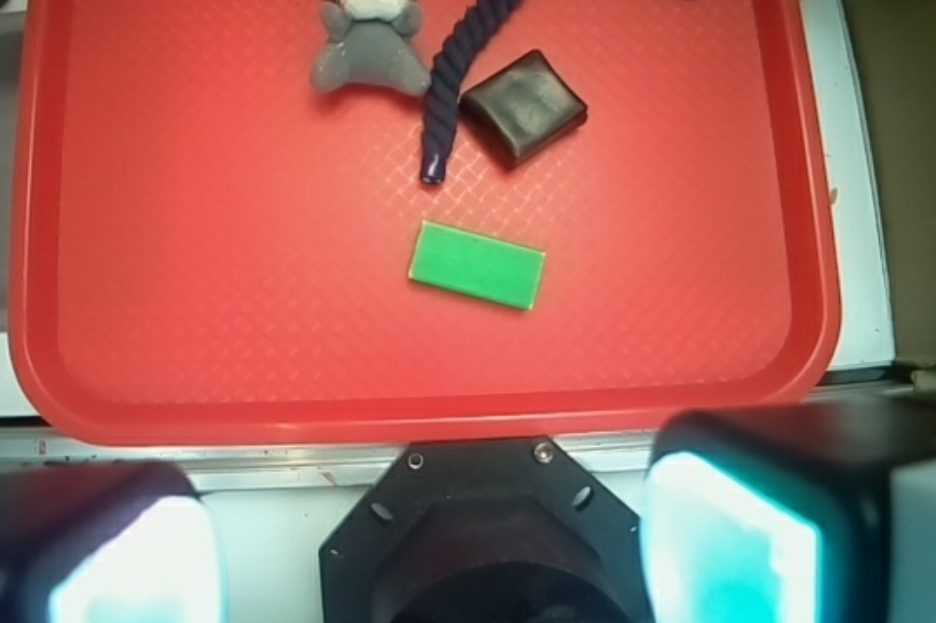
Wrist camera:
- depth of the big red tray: 28.2 cm
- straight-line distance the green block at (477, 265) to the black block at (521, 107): 7.9 cm
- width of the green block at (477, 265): 3.1 cm
